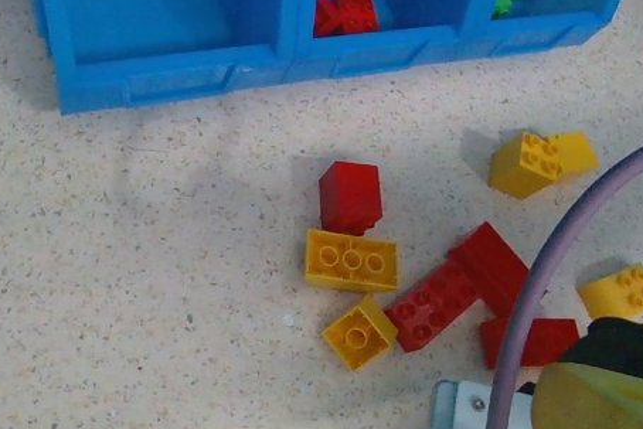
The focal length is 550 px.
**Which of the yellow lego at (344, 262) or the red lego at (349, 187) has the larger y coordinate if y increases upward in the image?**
the red lego

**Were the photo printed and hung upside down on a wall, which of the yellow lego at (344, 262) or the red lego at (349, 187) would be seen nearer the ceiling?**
the yellow lego

